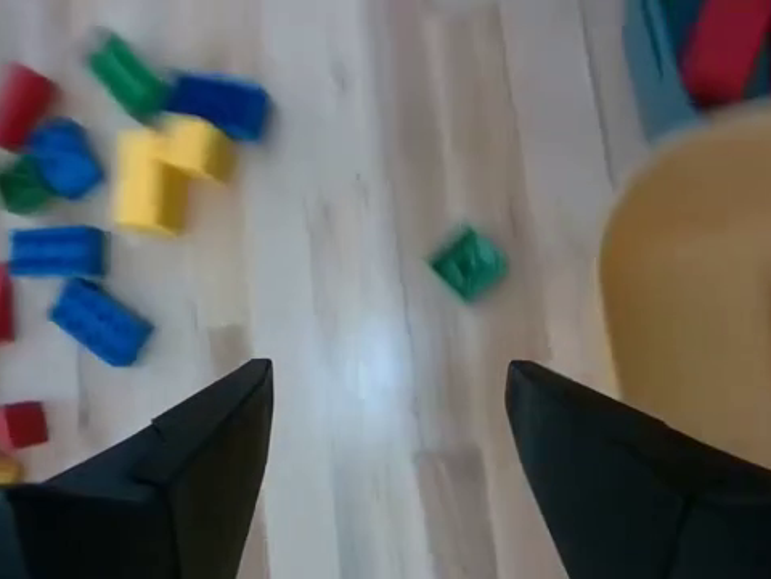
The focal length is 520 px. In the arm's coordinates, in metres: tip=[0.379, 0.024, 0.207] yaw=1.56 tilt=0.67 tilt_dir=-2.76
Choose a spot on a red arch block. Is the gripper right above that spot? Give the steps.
Red arch block: at (8, 428)
Going straight down, the gripper lands at: (468, 415)
Gap right in the picture ~ -0.283 m
Gap up in the picture ~ -0.007 m
Picture right, in the arm's axes = (cos(yaw), sin(yaw)) = (cos(1.56), sin(1.56)) = (0.011, 1.000)
Picture up, in the arm's axes = (-sin(yaw), cos(yaw)) = (-1.000, 0.011)
Move = gap right * picture right + gap up * picture up = -0.283 * (0.011, 1.000) + (-0.007) * (-1.000, 0.011) = (0.004, -0.283) m
Target = tip + move = (0.379, 0.024) + (0.004, -0.283) = (0.383, -0.259) m
Length of the move = sqrt(0.004**2 + (-0.283)**2) = 0.283 m
Lined up (within 0.02 m)? 0.283 >= 0.02, so no
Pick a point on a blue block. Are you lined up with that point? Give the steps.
Blue block: at (90, 316)
Going straight down, the gripper lands at: (468, 415)
Gap right in the picture ~ -0.230 m
Gap up in the picture ~ 0.063 m
Picture right, in the arm's axes = (cos(yaw), sin(yaw)) = (cos(1.56), sin(1.56)) = (0.011, 1.000)
Picture up, in the arm's axes = (-sin(yaw), cos(yaw)) = (-1.000, 0.011)
Move = gap right * picture right + gap up * picture up = -0.230 * (0.011, 1.000) + 0.063 * (-1.000, 0.011) = (-0.066, -0.229) m
Target = tip + move = (0.379, 0.024) + (-0.066, -0.229) = (0.313, -0.205) m
Length of the move = sqrt((-0.066)**2 + (-0.229)**2) = 0.238 m
Lined up (within 0.02 m)? 0.238 >= 0.02, so no
